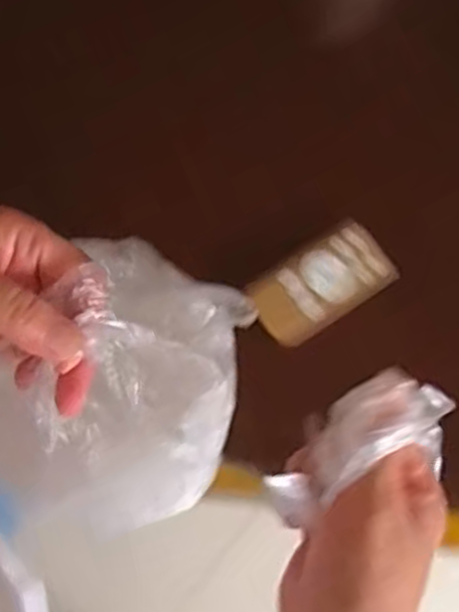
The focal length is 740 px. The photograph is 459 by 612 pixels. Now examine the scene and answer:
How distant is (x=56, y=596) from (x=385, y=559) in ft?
3.292

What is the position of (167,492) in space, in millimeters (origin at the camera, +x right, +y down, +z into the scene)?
(-34, 98, 403)

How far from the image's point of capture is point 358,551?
1.030 ft

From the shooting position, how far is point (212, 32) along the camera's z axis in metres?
0.973

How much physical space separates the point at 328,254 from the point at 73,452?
0.288 meters

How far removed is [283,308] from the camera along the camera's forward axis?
1.867ft

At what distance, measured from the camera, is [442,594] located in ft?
4.562

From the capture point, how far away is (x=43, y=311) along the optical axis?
0.294m

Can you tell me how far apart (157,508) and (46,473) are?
0.240 feet

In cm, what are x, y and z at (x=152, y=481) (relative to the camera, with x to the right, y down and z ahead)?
(-4.2, 9.2, 39.8)

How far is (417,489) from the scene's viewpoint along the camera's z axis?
0.335m

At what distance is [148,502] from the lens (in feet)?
1.328

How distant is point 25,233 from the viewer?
31.3 cm

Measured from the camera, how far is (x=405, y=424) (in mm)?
321

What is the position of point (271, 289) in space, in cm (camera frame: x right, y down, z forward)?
(3.1, -1.4, 56.9)
